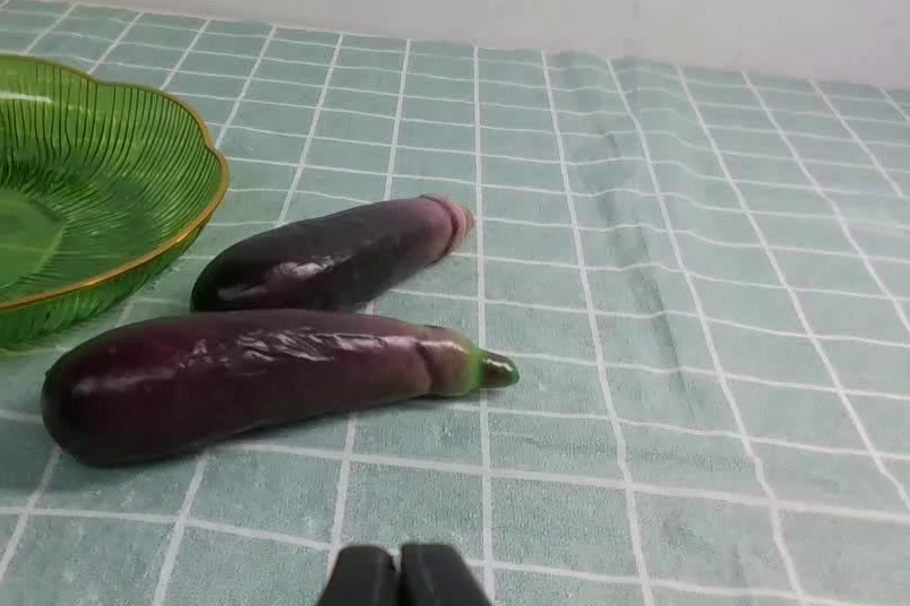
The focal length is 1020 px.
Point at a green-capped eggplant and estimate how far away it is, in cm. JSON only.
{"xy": [174, 383], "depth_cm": 32.2}
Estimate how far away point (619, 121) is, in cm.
62.3
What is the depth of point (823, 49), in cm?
71.2
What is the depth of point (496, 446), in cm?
35.6
